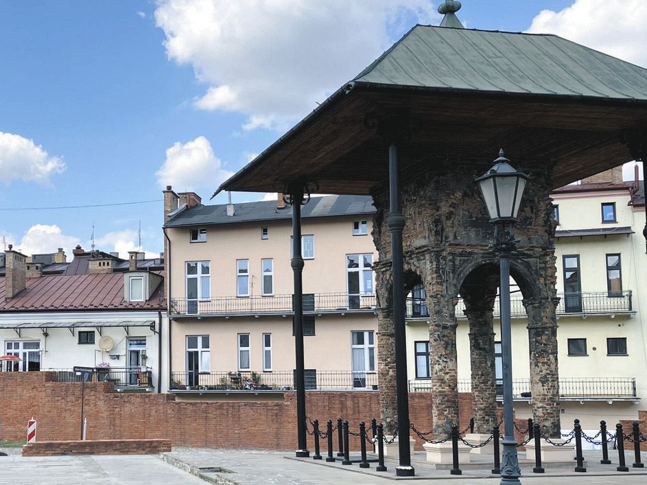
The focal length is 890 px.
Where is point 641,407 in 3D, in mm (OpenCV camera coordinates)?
(13403, 6966, 38123)

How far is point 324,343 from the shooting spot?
42834 millimetres

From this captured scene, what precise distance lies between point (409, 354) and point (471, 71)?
1036 inches

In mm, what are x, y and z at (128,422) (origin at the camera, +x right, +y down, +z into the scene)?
(-7669, 7077, 34997)

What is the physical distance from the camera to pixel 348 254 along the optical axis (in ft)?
142

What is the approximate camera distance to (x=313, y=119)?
1580cm

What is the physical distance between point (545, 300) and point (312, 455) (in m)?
7.31

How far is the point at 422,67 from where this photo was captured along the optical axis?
50.8 ft

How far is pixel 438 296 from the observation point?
17751 mm

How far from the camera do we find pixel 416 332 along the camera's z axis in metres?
41.2

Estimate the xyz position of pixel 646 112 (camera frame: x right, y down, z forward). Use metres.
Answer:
(5.68, -2.29, 15.93)

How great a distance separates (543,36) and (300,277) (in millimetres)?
7587

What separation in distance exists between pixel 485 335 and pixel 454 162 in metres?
4.96

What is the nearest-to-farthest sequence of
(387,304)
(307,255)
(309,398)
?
1. (387,304)
2. (309,398)
3. (307,255)

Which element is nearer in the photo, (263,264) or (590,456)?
(590,456)

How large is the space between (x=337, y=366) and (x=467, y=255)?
25242mm

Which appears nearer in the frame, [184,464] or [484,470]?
[484,470]

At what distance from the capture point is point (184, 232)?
149 ft

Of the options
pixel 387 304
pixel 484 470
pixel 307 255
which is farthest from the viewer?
pixel 307 255

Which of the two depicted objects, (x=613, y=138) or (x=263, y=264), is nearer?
(x=613, y=138)

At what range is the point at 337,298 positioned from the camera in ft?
141

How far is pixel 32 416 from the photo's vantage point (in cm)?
3618

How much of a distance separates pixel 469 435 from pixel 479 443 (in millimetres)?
753
